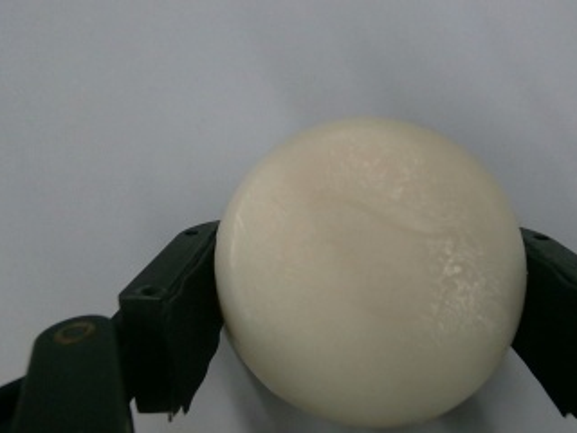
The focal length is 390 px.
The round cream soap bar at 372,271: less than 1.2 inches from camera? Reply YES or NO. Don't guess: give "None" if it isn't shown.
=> NO.
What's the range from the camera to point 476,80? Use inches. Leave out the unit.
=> 4.7
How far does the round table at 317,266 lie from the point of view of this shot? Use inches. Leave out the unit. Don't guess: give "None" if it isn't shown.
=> None
